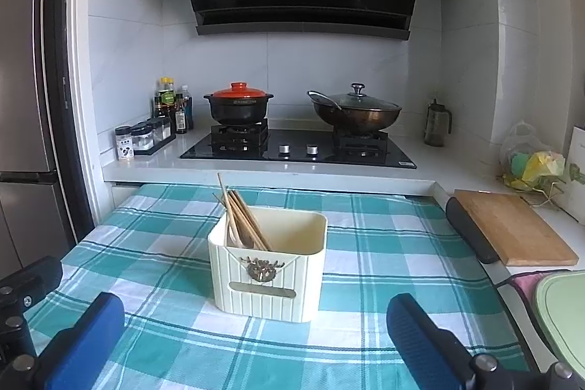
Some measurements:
Q: depth of the stove at (298, 150)
Answer in m.
A: 1.048 m.
Q: Tell me the width of the red-lidded pot at (239, 103) in the real world. Answer in m.
A: 0.204 m.
Q: How far apart are the lidded wok at (356, 111) and the red-lidded pot at (239, 103) in real space, point to point in m?
A: 0.391 m.
Q: how far apart the stove at (298, 150) and the wooden cutting board at (514, 227)
Answer in m.
A: 0.710 m.
Q: Tell me how far into the scene the lidded wok at (356, 111) sits, measured from the camera. Answer in m.
A: 0.940 m.
